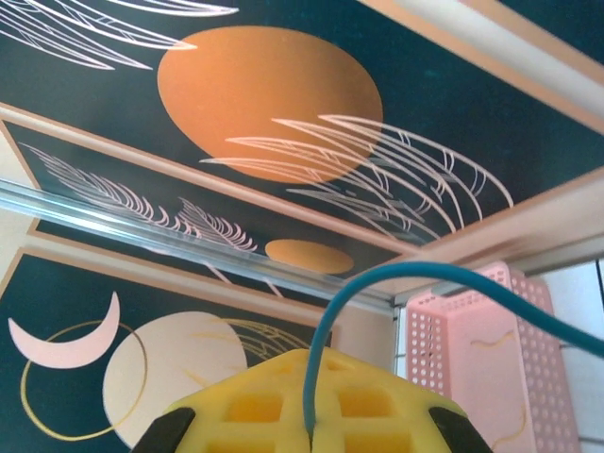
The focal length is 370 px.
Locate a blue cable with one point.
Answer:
[415, 269]

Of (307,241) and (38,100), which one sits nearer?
(38,100)

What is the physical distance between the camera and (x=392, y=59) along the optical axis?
0.29 m

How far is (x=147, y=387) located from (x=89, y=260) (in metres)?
0.25

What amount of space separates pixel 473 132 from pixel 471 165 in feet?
0.18

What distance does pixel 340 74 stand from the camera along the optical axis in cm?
31.4

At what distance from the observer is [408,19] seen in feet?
0.85

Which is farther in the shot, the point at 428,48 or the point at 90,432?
the point at 90,432

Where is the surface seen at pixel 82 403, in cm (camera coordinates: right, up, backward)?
(-36.4, -28.7, -61.2)

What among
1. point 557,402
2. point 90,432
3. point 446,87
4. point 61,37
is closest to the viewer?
point 446,87

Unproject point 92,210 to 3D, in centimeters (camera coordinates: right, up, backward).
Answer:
(-38.6, 3.6, -68.4)

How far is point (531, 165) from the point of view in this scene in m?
0.38

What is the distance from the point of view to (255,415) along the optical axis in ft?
0.24

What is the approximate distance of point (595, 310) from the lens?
43.3 centimetres

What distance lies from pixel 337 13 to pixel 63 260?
642 mm

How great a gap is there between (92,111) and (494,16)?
1.340ft

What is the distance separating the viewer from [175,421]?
61 mm

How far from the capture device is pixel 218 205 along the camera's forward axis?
0.59 metres
